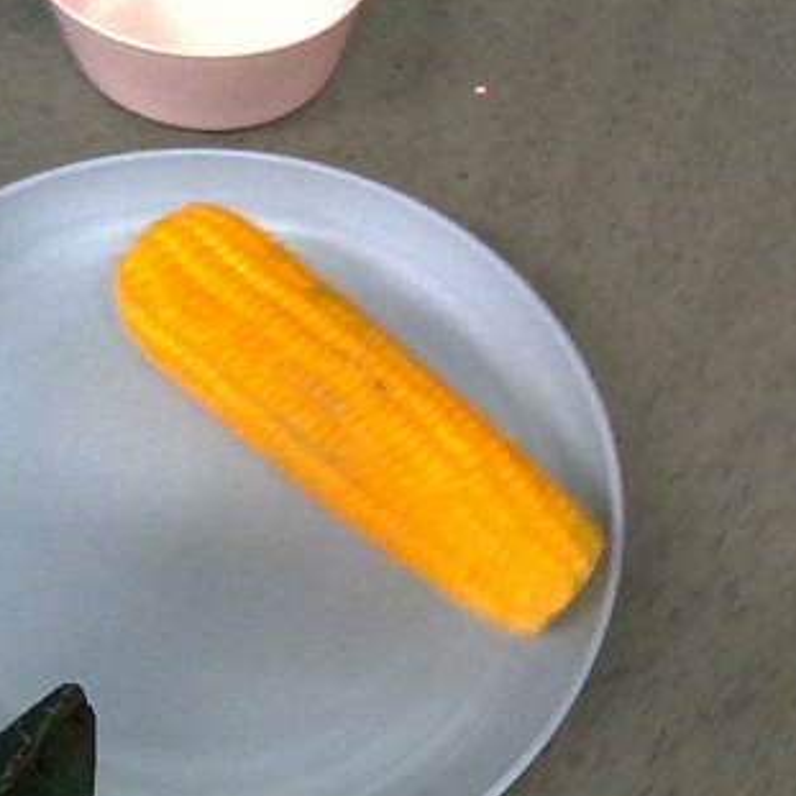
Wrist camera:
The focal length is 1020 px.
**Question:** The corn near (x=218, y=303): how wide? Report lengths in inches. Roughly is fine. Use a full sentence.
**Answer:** A gripper closing on the corn near (x=218, y=303) needs an opening of about 2 in.

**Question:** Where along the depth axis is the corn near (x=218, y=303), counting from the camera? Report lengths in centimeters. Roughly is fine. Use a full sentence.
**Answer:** In camera coordinates, the corn near (x=218, y=303) has a depth of 27 cm.

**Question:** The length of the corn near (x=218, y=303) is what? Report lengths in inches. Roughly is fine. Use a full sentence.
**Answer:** Along its longest axis, the corn near (x=218, y=303) measures 6 in.

